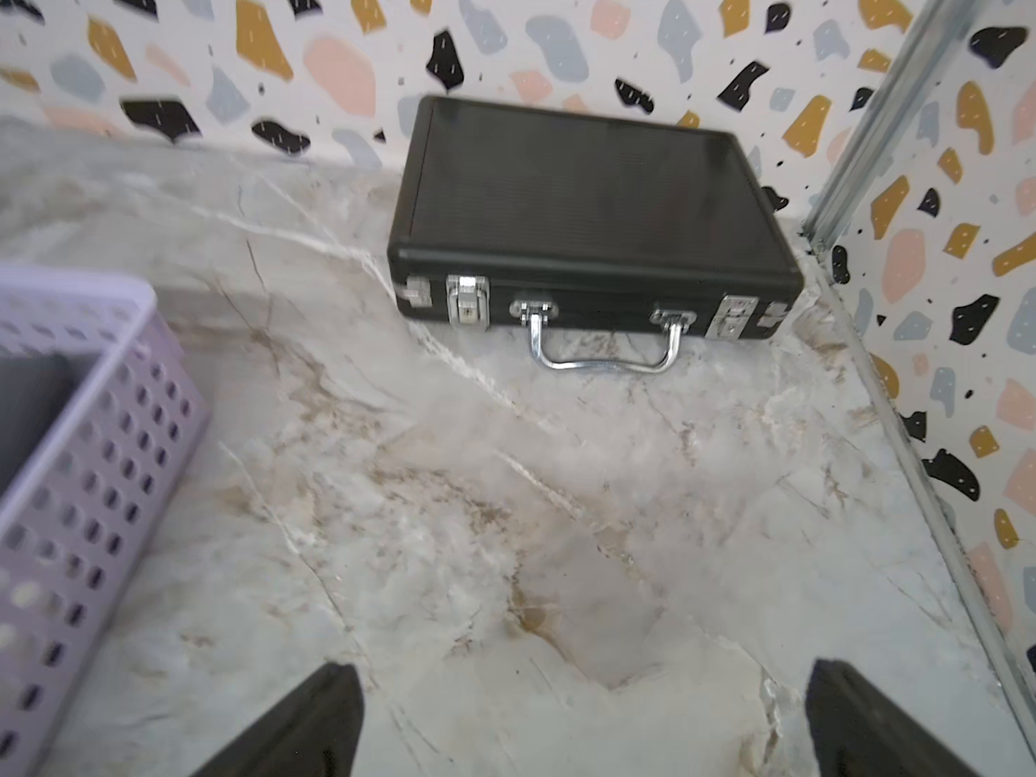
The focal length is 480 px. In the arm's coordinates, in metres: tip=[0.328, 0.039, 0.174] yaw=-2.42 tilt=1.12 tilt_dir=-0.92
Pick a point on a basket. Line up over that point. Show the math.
Basket: at (63, 519)
Going straight down, the gripper lands at: (542, 755)
Error right in the image: about -0.201 m
Error up in the image: about 0.067 m
Image right, in the arm's axes = (cos(yaw), sin(yaw)) = (cos(-2.42), sin(-2.42)) = (-0.751, -0.661)
Image up, in the arm's axes = (-sin(yaw), cos(yaw)) = (0.661, -0.751)
Move = error right * image right + error up * image up = -0.201 * (-0.751, -0.661) + 0.067 * (0.661, -0.751) = (0.195, 0.083) m
New position = tip + move = (0.328, 0.039) + (0.195, 0.083) = (0.523, 0.122) m
Distance to move = sqrt(0.195^2 + 0.083^2) = 0.212 m
Lined up already (within 0.02 m)? 0.212 >= 0.02, so no
